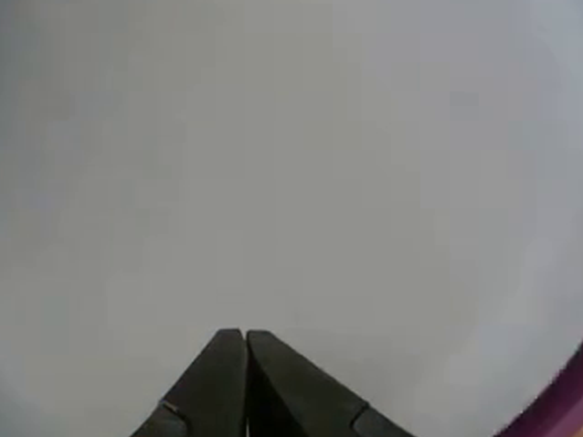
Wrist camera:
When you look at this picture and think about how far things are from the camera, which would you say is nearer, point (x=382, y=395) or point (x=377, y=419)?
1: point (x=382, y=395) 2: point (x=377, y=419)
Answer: 2: point (x=377, y=419)
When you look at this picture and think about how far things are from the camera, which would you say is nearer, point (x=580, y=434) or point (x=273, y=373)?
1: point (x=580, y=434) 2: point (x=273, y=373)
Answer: 2: point (x=273, y=373)
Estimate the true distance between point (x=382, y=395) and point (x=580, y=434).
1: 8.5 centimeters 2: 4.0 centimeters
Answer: 1: 8.5 centimeters
